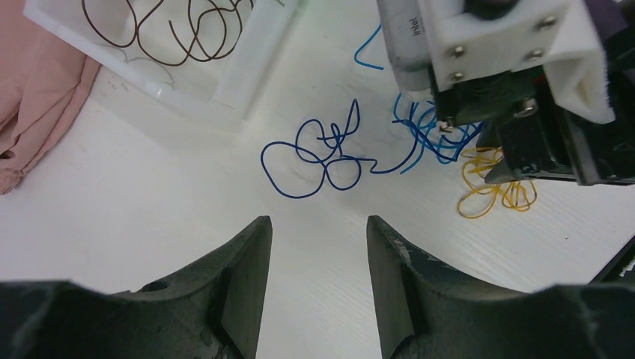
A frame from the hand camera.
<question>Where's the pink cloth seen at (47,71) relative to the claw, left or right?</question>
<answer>left</answer>
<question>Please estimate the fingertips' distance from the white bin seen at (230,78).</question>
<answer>approx 16 centimeters</answer>
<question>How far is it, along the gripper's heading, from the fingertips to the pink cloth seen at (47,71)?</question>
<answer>20 centimeters.</answer>
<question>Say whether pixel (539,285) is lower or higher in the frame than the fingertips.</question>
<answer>Lower.</answer>
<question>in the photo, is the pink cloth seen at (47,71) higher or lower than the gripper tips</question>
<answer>Higher.</answer>
